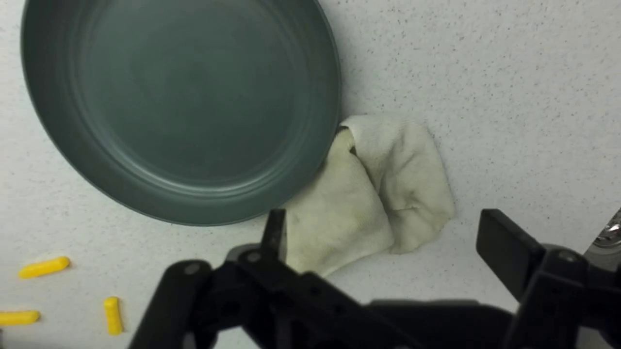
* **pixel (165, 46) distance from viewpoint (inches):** 11.8
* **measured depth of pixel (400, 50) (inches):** 11.9
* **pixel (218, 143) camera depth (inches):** 13.2
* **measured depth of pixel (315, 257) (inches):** 13.4
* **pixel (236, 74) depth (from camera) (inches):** 12.2
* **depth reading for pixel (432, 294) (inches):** 16.1
